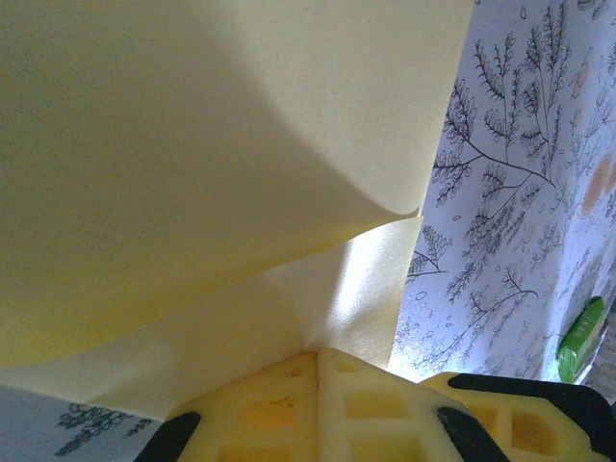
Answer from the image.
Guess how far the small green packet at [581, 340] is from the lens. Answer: 13.2 inches
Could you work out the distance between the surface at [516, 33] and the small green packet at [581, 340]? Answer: 13.2 inches
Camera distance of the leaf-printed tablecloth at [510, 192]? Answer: 5.6 inches
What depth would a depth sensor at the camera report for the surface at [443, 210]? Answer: 4.4 inches
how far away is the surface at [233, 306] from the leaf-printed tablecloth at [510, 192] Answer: 4.7 inches
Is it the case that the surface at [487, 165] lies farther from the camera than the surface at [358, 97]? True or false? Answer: true
